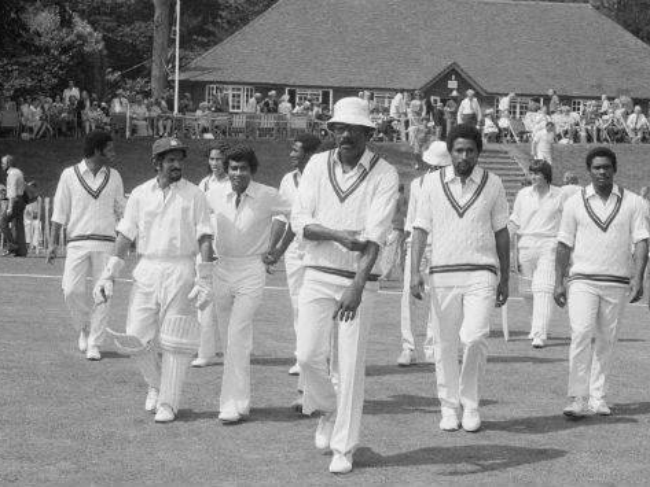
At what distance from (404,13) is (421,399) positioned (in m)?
61.2

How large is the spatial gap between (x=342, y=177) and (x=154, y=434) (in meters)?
2.50

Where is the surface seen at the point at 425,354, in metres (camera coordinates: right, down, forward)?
(1.05, 1.17, 15.85)

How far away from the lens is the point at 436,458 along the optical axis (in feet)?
34.4

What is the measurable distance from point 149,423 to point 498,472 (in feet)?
9.56

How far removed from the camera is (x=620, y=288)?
40.9 ft

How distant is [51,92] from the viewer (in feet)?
214

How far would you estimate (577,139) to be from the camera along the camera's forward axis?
2122 inches

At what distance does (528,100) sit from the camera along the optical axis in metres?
69.0

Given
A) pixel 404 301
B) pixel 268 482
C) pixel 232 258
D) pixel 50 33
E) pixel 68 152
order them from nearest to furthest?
1. pixel 268 482
2. pixel 232 258
3. pixel 404 301
4. pixel 68 152
5. pixel 50 33

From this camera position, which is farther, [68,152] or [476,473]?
[68,152]

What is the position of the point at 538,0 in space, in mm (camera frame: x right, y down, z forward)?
(11158, -12743, 79177)

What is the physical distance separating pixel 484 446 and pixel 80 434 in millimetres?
2957

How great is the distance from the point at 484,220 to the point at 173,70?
6186 centimetres

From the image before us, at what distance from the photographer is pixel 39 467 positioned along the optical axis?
9.95 metres

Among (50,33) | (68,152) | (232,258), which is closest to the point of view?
(232,258)

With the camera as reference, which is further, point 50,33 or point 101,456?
point 50,33

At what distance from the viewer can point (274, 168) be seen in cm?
4633

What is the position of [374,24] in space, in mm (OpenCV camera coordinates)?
(2351, -10453, 71731)

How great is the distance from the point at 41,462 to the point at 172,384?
174 centimetres

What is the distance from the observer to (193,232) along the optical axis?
39.0ft

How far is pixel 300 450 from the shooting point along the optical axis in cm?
1068

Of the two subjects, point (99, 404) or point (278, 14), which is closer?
point (99, 404)
